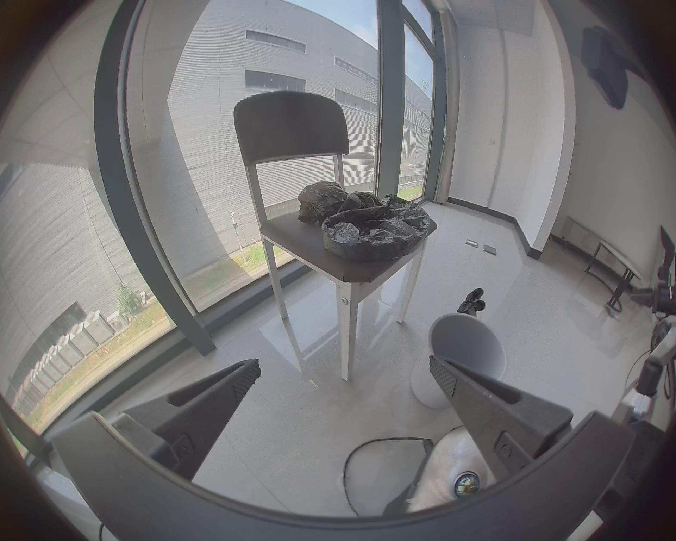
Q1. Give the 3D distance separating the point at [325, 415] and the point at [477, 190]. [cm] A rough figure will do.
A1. 312 cm

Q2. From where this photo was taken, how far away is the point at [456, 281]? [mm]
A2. 943 mm

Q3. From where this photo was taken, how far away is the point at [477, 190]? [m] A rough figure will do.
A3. 2.12 m

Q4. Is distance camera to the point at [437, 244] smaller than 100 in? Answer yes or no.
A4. Yes

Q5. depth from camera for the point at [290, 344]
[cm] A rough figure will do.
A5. 64 cm

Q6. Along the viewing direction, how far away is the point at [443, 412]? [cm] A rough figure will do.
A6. 43 cm

